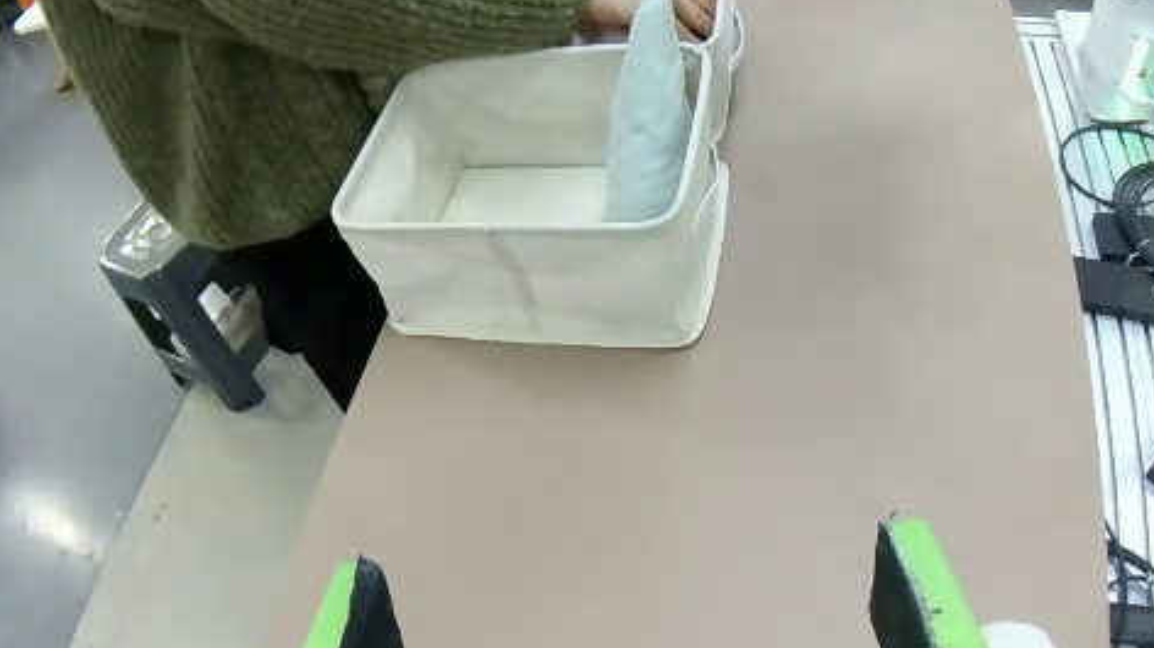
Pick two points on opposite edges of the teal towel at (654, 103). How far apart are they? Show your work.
Real size ≈ 5.8 cm
Edges: (616, 101), (689, 106)
Size in pixels = √((689 - 616)² + (106 - 101)²) = 73 px
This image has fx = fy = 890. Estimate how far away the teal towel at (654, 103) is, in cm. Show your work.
Distance = focal length · real size / size in pixels = 890 · 5.8 / 73 = 70.7 cm
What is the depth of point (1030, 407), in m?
0.59
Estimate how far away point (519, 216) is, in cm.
82.4
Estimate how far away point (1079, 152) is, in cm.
90.9
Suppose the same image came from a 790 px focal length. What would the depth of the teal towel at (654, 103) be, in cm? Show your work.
Distance = focal length · real size / size in pixels = 790 · 5.8 / 73 = 62.8 cm
